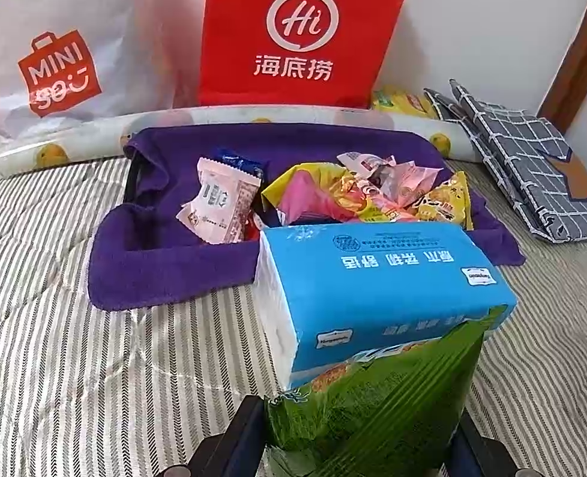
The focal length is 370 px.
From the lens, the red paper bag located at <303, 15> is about 15.2 in away.
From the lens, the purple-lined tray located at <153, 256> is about 9.0 in away.
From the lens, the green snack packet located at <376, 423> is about 3.1 in away.
